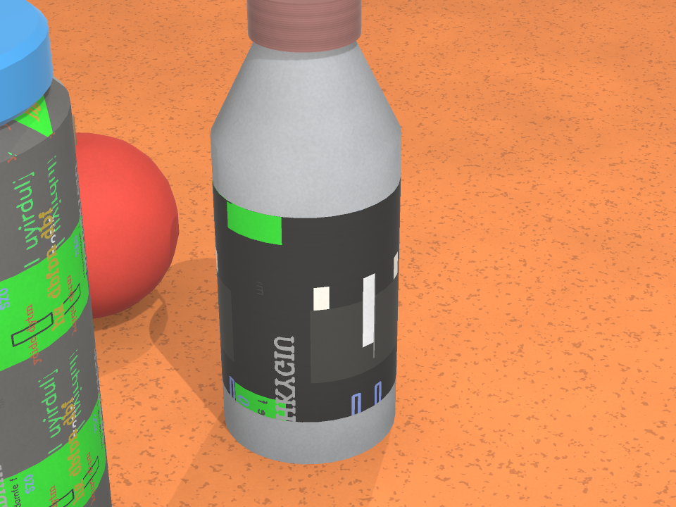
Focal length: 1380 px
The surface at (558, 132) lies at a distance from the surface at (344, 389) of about 0.25 m.
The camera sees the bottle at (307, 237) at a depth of 0.37 m.
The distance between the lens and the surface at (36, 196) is 0.30 m.
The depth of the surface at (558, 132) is 0.61 m.
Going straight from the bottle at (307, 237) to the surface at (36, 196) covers 0.09 m.
